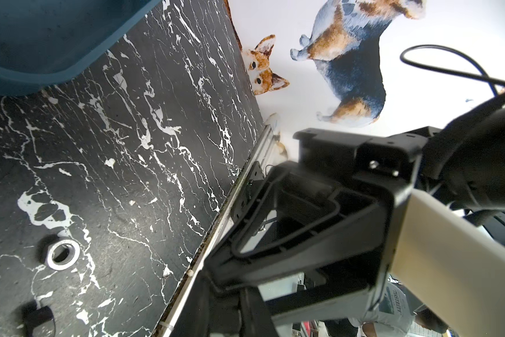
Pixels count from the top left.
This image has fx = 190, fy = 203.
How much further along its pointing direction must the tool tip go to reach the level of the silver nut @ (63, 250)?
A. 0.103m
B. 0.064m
B.

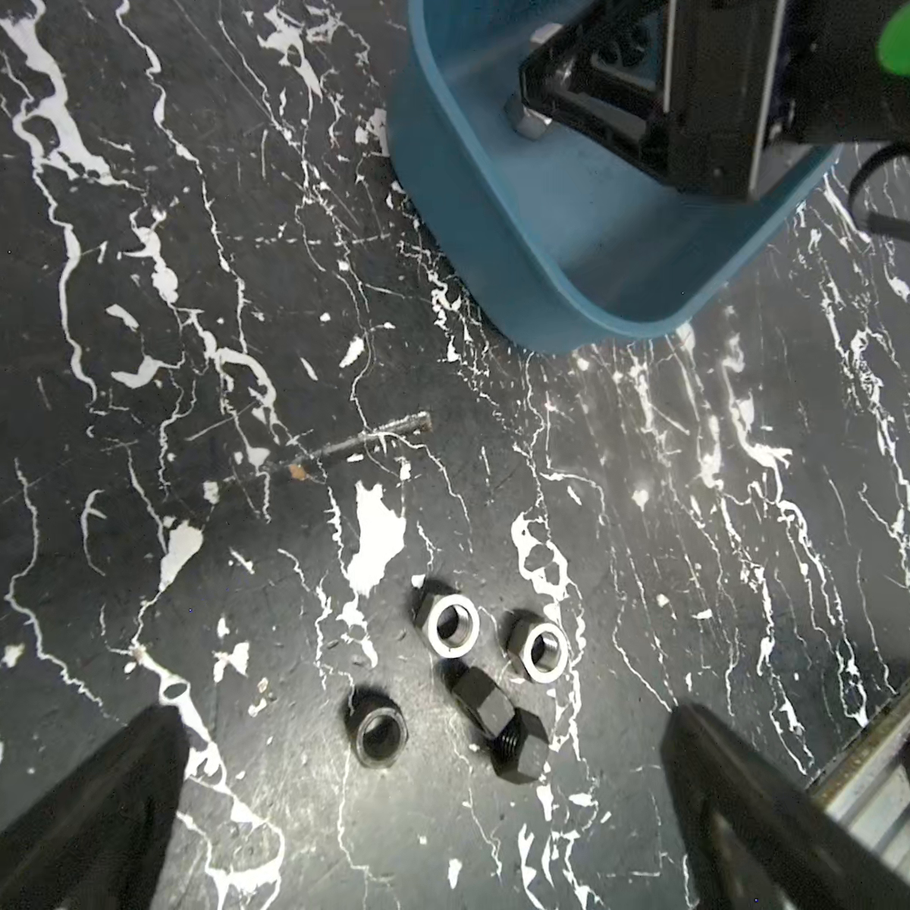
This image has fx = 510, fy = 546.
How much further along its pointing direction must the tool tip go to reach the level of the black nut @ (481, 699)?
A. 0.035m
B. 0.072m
B.

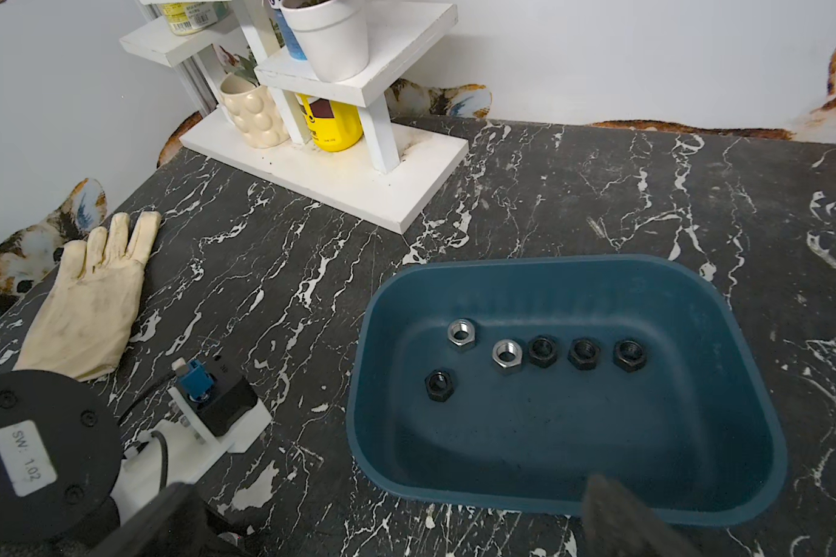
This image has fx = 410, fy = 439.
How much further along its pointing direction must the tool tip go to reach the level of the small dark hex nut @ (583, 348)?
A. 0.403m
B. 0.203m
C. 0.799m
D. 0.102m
B.

